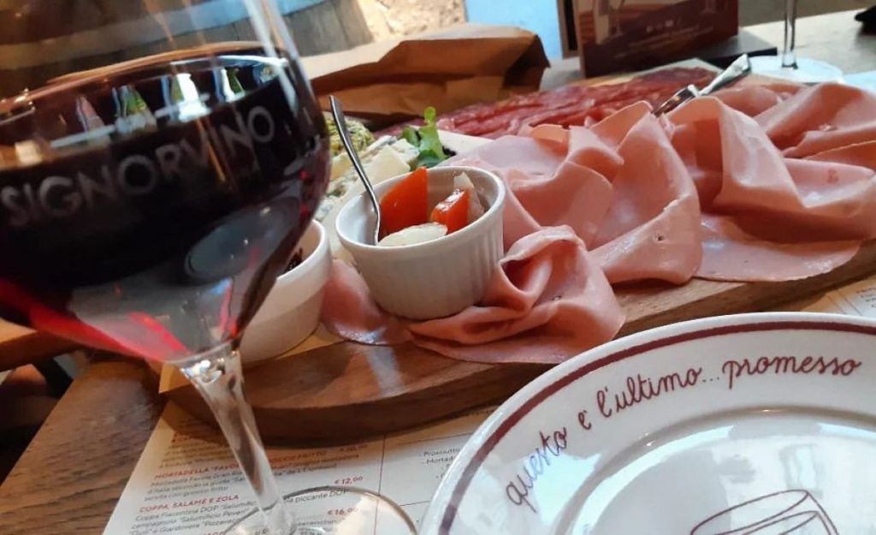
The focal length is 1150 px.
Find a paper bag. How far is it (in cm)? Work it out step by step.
Pixel: (430, 71)
Endpoints: (313, 85), (546, 57)
Apparent size = sqrt((546 - 313)^2 + (85 - 57)^2) = 235 px
True size: about 20.3 cm
Depth = focal length * true size / apparent size = 1150 * 20.3 / 235 = 99.3 cm
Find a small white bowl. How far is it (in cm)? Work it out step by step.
Pixel: (429, 261)
Endpoints: (360, 270), (502, 235)
Apparent size = sqrt((502 - 360)^2 + (270 - 235)^2) = 146 px
True size: about 7.2 cm
Depth = focal length * true size / apparent size = 1150 * 7.2 / 146 = 56.7 cm
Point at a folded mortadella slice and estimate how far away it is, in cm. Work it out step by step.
Pixel: (511, 308)
Endpoints: (324, 321), (616, 300)
Apparent size = sqrt((616 - 324)^2 + (321 - 300)^2) = 293 px
True size: about 14.1 cm
Depth = focal length * true size / apparent size = 1150 * 14.1 / 293 = 55.3 cm
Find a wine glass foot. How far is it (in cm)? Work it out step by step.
Pixel: (334, 514)
Endpoints: (224, 532), (405, 512)
Apparent size = sqrt((405 - 224)^2 + (532 - 512)^2) = 182 px
True size: about 7.6 cm
Depth = focal length * true size / apparent size = 1150 * 7.6 / 182 = 48.0 cm
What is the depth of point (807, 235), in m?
0.586
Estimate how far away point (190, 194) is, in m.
0.374
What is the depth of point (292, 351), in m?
0.577
